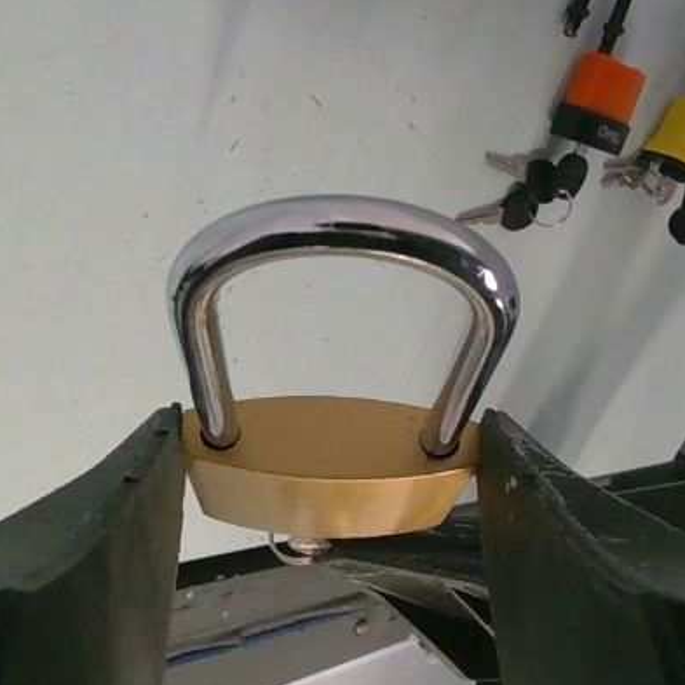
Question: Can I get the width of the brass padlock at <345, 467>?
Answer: In reality, the brass padlock at <345, 467> is 1.9 inches wide.

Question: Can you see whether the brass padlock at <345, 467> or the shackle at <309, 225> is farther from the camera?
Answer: Of the pair the brass padlock at <345, 467> and the shackle at <309, 225>, the one farther out is the brass padlock.

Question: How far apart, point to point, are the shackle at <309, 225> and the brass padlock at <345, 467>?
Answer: The distance separating the shackle at <309, 225> and the brass padlock at <345, 467> is roughly 2.0 inches.

